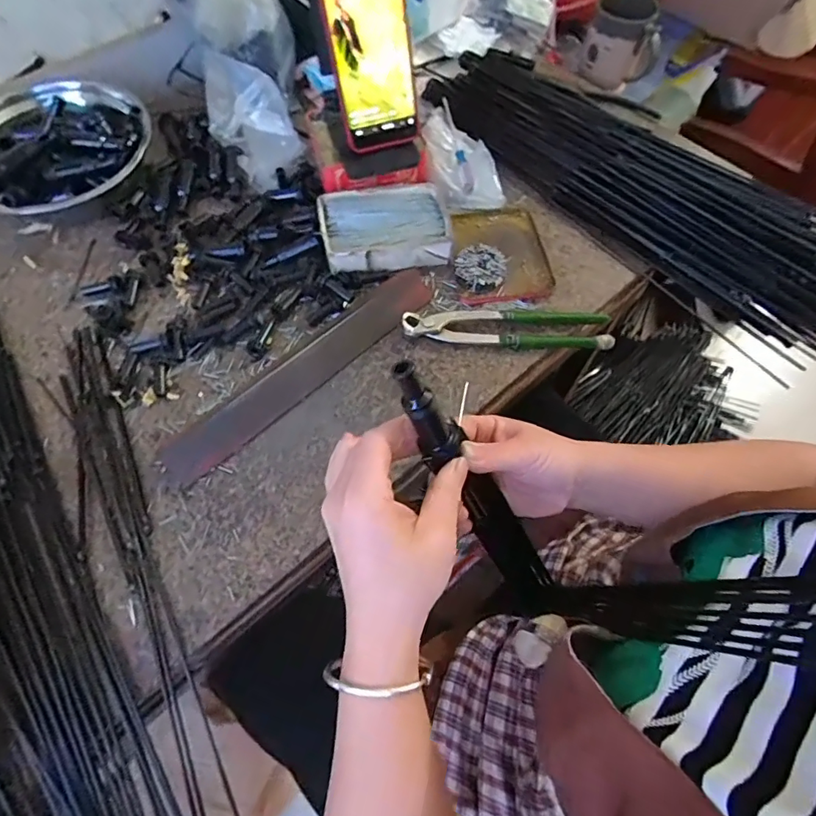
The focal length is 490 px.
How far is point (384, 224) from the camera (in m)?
0.492
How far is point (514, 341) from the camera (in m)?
0.459
